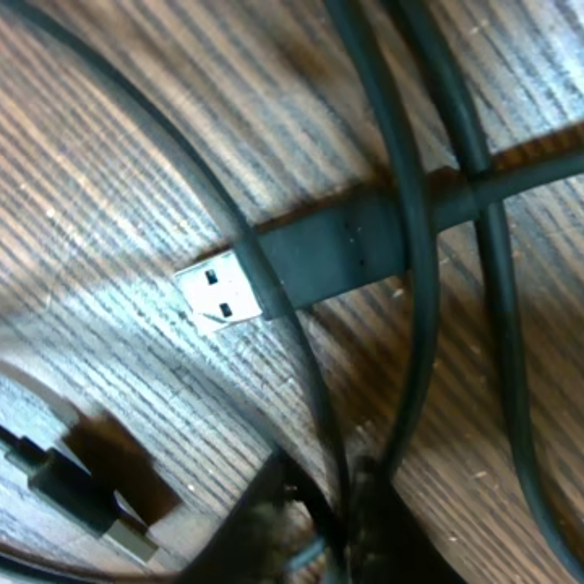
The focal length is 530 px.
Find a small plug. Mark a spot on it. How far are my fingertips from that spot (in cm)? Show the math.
Where the fingertips would meet: pixel (320, 480), depth ≈ 9.5 cm
Small plug: pixel (62, 484), depth ≈ 10.6 cm
Ahead = object depth - fingertip depth = 10.6 - 9.5 = 1.1 cm
Right of the fingertips ≈ -5.2 cm
Down from the fingertips ≈ 0.5 cm
Straight-line distance = √(ahead² + right² + down²) = √(1.1² + (-5.2)² + 0.5²) = 5.3 cm
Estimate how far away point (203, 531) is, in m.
0.118
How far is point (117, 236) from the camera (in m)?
0.093
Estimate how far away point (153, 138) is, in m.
0.085
